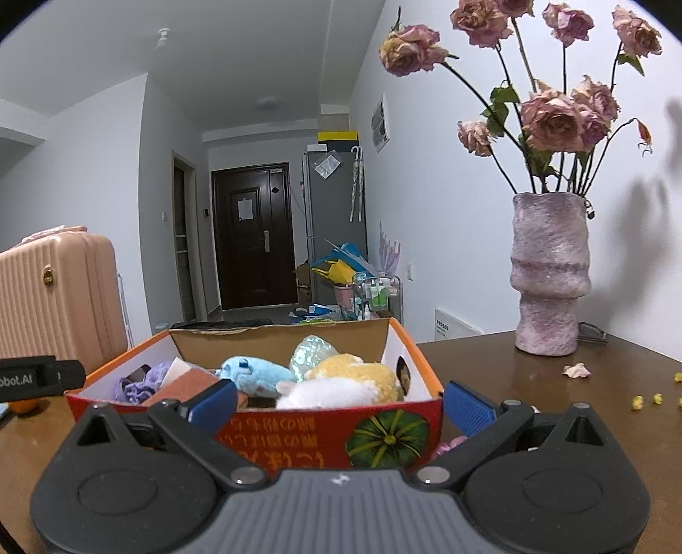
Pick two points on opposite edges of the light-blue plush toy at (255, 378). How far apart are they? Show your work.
Physical size ≈ 4.1 cm
Endpoints: (249, 396), (263, 359)
Size in the image = √((263 − 249)² + (396 − 359)²) = 40 px
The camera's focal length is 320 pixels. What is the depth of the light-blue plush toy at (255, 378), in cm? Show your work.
Distance = focal length × physical size / size in the image = 320 × 4.1 / 40 = 32.8 cm
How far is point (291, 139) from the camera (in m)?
4.22
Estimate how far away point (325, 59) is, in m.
2.19
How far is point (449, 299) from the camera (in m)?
1.31
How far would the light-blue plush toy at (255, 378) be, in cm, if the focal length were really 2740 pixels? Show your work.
Distance = focal length × physical size / size in the image = 2740 × 4.1 / 40 = 280.8 cm
